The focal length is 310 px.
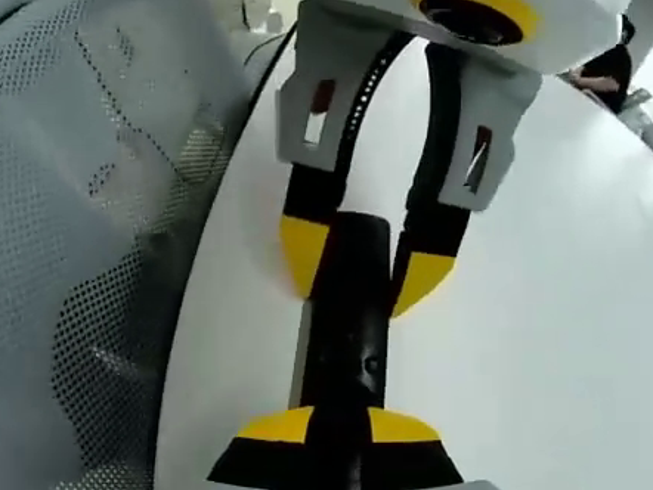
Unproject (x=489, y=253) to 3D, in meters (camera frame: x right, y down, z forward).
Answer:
(0.114, 0.005, 0.198)

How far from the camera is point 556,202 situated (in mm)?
245

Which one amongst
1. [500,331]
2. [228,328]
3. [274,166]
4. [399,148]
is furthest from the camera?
[399,148]

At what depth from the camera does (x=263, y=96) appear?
0.243 metres

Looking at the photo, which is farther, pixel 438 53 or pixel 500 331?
pixel 500 331

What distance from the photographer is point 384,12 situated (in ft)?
0.249

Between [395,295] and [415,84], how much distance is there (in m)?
0.263

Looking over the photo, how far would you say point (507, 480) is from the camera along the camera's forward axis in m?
0.120

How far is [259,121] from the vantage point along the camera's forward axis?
0.226m

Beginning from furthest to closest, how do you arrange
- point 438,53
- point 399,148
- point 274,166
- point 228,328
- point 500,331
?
point 399,148, point 274,166, point 500,331, point 228,328, point 438,53

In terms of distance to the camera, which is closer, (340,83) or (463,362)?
(340,83)

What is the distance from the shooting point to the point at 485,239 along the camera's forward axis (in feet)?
0.666

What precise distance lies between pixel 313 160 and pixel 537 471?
22.0 centimetres

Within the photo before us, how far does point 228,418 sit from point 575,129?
58.5 centimetres

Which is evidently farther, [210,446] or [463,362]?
[463,362]

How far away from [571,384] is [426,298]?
134mm

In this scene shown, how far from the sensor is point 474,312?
173 mm

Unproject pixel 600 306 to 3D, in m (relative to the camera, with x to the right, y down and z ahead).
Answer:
(0.241, 0.051, 0.192)

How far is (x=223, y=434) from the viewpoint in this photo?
120 millimetres

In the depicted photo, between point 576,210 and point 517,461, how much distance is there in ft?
0.839

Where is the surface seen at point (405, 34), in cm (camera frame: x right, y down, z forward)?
(2.7, -7.3, 8.8)

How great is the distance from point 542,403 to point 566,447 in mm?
45

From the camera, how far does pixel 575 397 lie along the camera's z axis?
14.9cm
